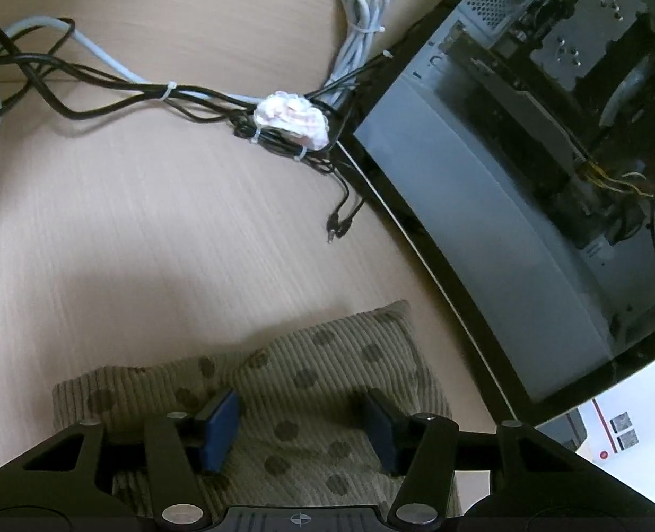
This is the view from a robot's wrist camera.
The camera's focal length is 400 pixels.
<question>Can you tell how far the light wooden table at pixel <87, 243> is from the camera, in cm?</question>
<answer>20.0</answer>
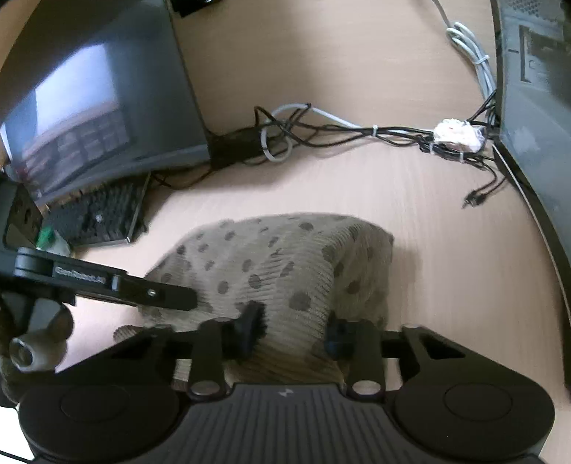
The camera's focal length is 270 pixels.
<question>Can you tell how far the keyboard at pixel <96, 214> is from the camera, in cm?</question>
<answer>42.1</answer>
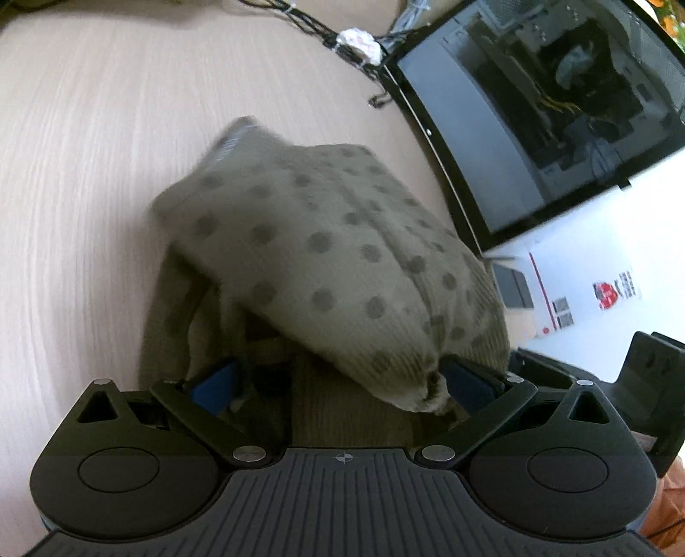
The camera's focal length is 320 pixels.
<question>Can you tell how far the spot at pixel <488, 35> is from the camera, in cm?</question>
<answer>30.8</answer>
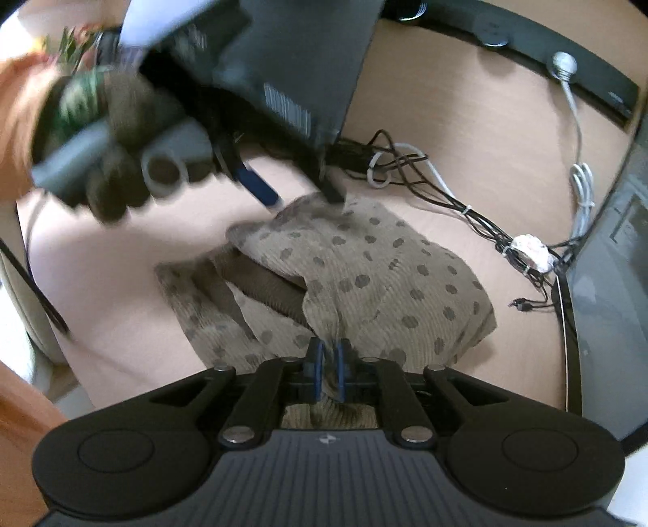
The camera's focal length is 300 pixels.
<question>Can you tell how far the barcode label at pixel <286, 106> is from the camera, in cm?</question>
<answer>15.1</answer>
